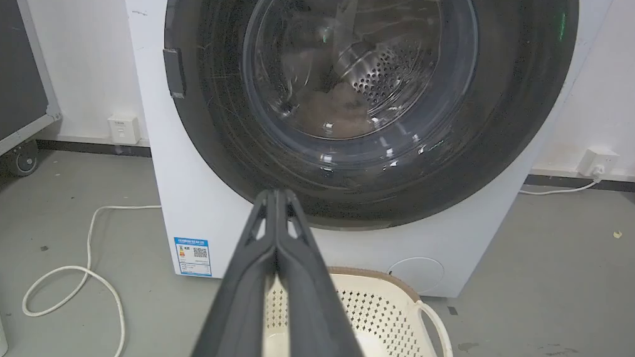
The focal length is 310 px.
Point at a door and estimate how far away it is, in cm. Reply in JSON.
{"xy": [220, 119], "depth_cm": 44.4}
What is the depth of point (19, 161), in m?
1.001
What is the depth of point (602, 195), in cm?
104.8
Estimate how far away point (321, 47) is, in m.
0.439
